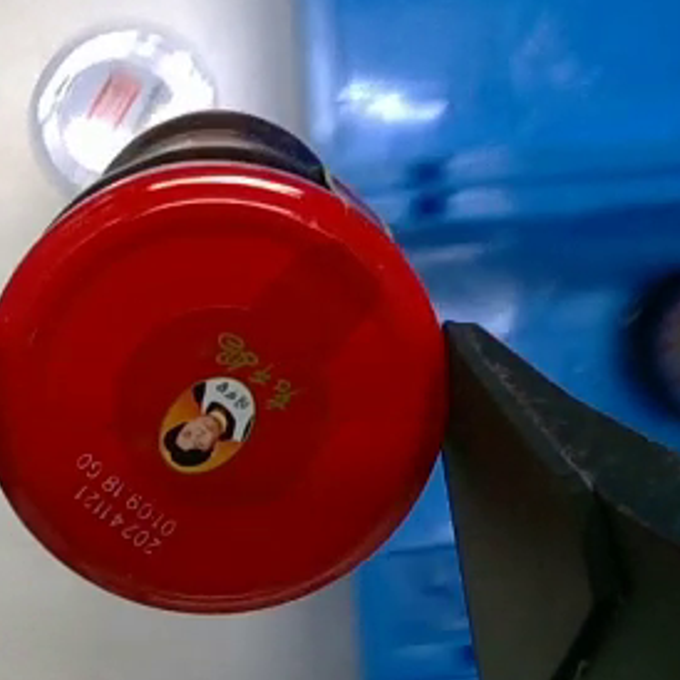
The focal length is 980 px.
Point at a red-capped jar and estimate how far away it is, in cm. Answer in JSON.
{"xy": [212, 383], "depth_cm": 13.0}
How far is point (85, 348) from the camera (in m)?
0.128
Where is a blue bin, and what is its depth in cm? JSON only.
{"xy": [594, 75], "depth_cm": 43.4}
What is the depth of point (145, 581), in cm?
13.4
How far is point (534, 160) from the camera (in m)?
0.318
